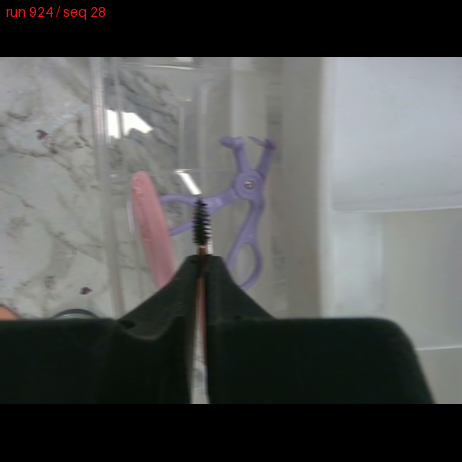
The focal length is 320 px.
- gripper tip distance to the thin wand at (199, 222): 2.2 cm
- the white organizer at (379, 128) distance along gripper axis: 6.0 cm
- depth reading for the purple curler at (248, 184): 19.0 cm
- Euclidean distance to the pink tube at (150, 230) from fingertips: 4.6 cm
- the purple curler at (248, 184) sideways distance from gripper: Right by 2.4 cm
